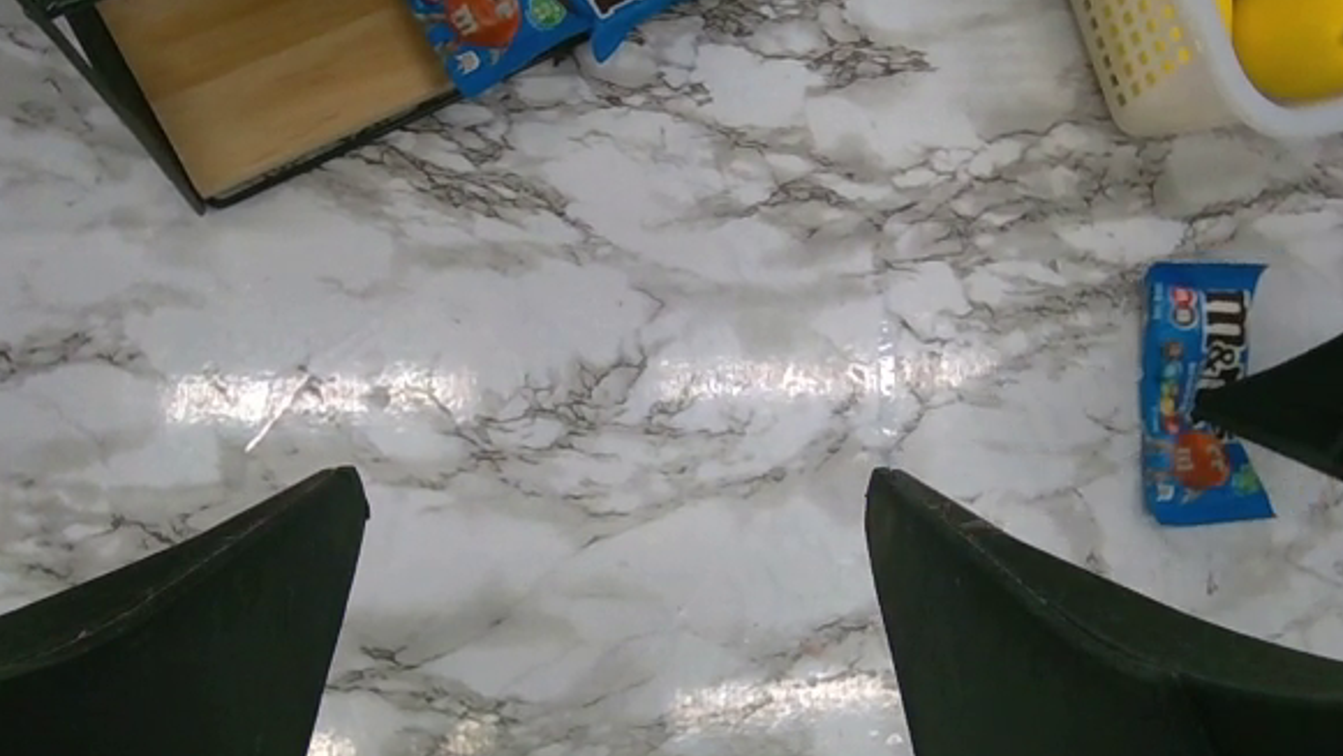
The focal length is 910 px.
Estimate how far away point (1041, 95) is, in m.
0.473
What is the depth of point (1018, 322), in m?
0.454
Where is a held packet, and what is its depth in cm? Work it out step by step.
Location: (1193, 382)
Opposite edges: (1197, 263), (1207, 524)
Size in pixels = √((1207 - 1197)² + (524 - 263)²) = 261 px
Actual size ≈ 13.3 cm
Depth = focal length · actual size / size in pixels = 910 · 13.3 / 261 = 46.4 cm
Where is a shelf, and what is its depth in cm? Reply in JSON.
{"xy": [285, 65], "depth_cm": 37.7}
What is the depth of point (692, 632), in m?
0.401
